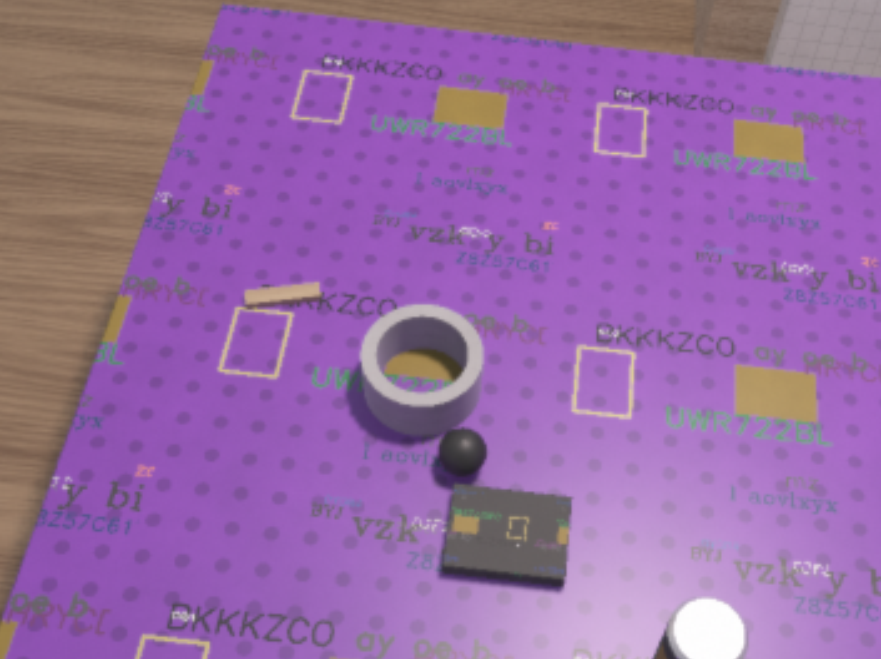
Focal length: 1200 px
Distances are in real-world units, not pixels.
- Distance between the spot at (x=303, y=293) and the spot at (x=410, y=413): 0.173 meters
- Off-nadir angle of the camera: 35 deg
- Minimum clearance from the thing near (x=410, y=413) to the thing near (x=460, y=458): 0.013 meters
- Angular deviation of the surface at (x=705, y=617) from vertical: 90 deg
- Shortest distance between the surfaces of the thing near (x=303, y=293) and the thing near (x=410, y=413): 0.077 meters
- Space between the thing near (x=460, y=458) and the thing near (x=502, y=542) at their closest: 0.007 meters
